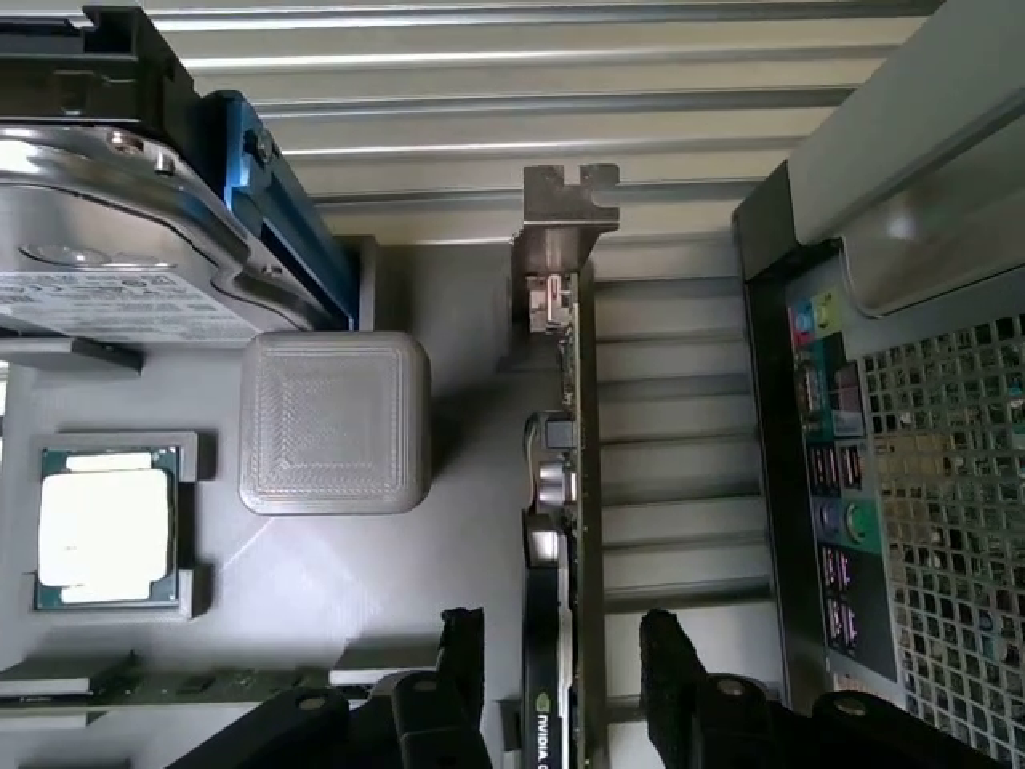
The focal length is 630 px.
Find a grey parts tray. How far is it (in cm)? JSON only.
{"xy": [337, 436], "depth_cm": 9.6}
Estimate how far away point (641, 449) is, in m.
0.246
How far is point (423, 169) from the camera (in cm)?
25.5
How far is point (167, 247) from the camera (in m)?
0.124
